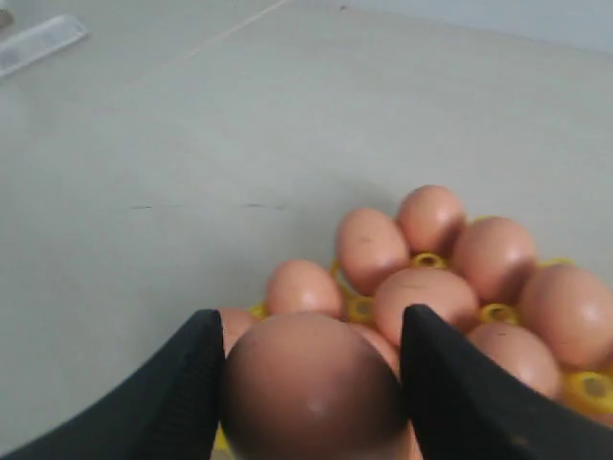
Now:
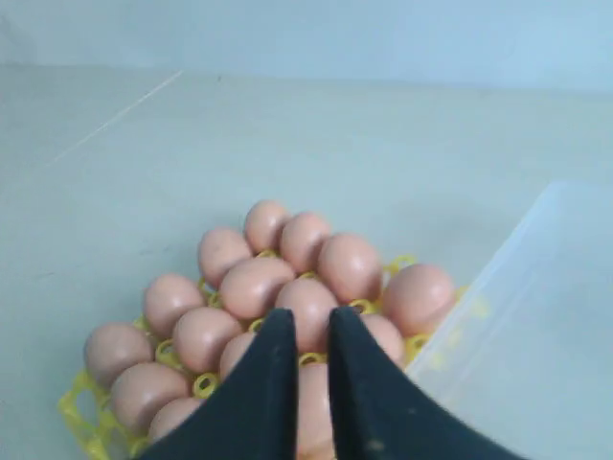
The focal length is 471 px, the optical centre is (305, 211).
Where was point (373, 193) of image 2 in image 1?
[562, 189]
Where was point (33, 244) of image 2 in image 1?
[134, 169]
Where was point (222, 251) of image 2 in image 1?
[373, 245]
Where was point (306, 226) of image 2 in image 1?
[501, 240]
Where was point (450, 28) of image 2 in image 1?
out of view
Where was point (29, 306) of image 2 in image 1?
[125, 242]
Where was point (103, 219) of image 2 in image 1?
[212, 156]
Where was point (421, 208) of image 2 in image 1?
out of view
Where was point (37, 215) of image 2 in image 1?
[142, 135]
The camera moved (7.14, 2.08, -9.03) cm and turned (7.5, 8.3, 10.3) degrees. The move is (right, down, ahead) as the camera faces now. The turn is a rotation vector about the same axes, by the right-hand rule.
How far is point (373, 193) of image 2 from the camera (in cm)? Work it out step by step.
Match in image 1: (562, 189)
Lens distortion: small
With the camera's turn undone = (562, 189) rotated by (-7.5, -8.3, -10.3) degrees = (477, 213)
Disparity in x = 477 - 373 = 104 px
Pixels from centre = 477 - 305 = 172 px
Depth = (focal length * move right - pixels from centre * move ahead) / disparity = (471 * 7.14 - 172 * (-9.03)) / 104 = (3362.94 - (-1553.16)) / 104 = 4916.1 / 104 = 47.3 cm
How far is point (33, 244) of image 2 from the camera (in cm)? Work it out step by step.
Match in image 1: (134, 169)
Lens distortion: small
With the camera's turn undone = (134, 169) rotated by (-7.5, -8.3, -10.3) degrees = (52, 270)
Disparity in y = 270 - 244 = 26 px
Pixels from centre = 270 - 211 = 59 px
Depth = (focal length * move down - pixels from centre * move ahead) / disparity = (471 * 2.08 - 59 * (-9.03)) / 26 = (979.68 - (-532.77)) / 26 = 1512.45 / 26 = 58.2 cm
